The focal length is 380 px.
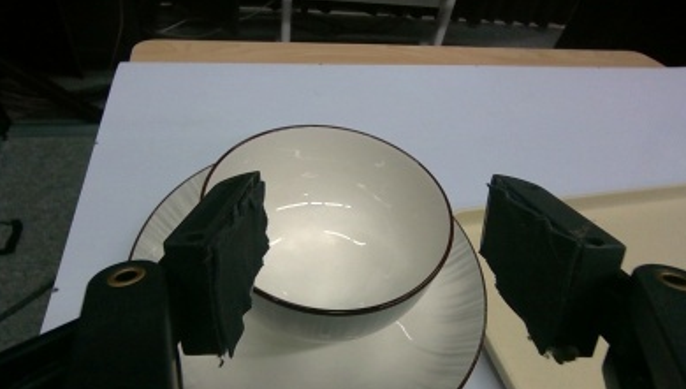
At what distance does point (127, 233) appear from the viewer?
0.231m

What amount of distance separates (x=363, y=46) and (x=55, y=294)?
1.431 ft

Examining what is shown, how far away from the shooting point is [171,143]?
0.292 meters

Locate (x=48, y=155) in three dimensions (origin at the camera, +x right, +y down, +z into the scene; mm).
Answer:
(-876, -115, 1116)

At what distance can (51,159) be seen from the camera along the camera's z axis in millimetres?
1111

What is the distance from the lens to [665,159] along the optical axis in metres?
0.383

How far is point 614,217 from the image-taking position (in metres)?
0.303

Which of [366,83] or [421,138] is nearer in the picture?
[421,138]

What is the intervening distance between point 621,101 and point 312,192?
1.450 feet

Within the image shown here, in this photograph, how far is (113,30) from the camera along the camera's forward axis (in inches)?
46.95

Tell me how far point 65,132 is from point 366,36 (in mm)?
1394

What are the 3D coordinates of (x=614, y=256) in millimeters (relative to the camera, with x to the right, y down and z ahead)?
(49, 11, 69)

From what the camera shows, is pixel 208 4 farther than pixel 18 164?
Yes

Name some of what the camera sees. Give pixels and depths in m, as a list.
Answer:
- bowl (331, 229): 0.245 m
- plate (424, 347): 0.191 m

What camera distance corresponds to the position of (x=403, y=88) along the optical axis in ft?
1.330

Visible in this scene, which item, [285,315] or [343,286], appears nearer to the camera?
[285,315]

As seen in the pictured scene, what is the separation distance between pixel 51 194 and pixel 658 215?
4.135 ft

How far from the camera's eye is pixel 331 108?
359 millimetres
